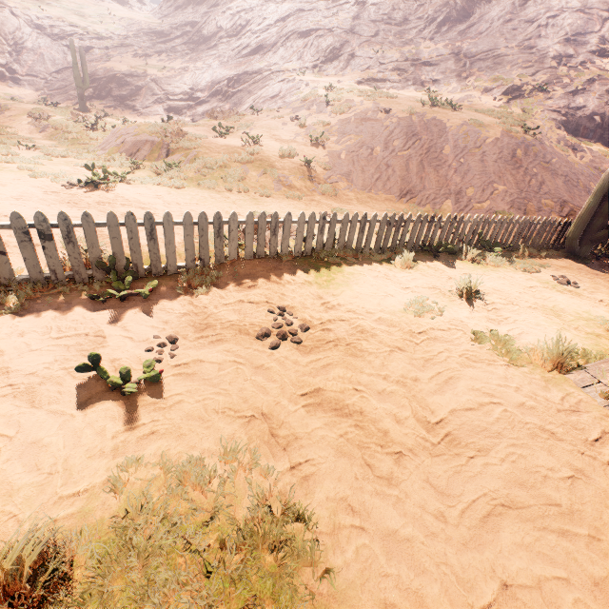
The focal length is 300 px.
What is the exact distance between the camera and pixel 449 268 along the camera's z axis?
6.71 m

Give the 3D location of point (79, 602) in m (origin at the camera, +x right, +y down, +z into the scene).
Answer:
(-1.20, 1.59, 1.63)

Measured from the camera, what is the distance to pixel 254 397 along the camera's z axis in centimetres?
308

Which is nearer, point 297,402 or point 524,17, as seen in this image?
point 297,402

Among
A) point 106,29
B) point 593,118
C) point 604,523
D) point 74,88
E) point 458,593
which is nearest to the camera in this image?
point 458,593

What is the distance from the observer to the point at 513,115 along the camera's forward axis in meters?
17.8

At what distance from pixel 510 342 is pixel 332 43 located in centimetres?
3543

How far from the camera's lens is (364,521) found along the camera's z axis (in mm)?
2229

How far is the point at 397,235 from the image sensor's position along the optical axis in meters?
6.96

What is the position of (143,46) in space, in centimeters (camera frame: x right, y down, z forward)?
(-1996, -3198, 3769)

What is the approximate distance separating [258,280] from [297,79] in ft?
87.4

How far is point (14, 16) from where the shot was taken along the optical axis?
33406 mm

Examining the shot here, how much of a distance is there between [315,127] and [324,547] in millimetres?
16785

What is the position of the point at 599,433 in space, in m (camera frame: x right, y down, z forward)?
(2.87, 1.25, 2.96)

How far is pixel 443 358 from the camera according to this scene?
379 cm

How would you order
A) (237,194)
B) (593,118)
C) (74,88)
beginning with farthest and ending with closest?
(74,88)
(593,118)
(237,194)

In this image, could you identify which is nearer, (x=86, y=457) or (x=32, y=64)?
(x=86, y=457)

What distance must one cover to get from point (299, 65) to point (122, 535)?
115 ft

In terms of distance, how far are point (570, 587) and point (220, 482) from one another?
249 centimetres

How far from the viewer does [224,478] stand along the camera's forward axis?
7.48 ft

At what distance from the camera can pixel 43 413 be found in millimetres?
2605

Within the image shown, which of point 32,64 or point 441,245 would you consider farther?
point 32,64

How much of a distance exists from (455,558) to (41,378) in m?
3.79
